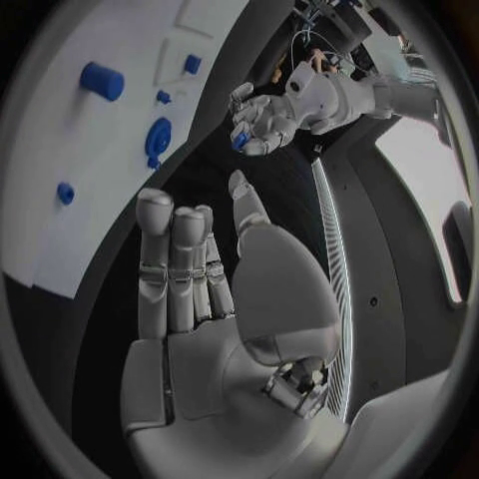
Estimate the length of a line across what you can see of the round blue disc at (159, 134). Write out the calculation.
Physical size ≈ 5.9 cm
Endpoints: (148, 158), (167, 120)
Apparent size = √((167 − 148)² + (158 − 120)²) = 42 px
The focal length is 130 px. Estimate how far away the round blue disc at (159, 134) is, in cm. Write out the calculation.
Distance from the camera = focal length × physical size ÷ apparent size = 130 × 5.9 ÷ 42 = 18.3 cm
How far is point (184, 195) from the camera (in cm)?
72.3
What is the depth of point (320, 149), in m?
2.006
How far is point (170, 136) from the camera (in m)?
0.196
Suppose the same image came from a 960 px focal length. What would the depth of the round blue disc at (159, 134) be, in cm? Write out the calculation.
Distance from the camera = focal length × physical size ÷ apparent size = 960 × 5.9 ÷ 42 = 134.9 cm
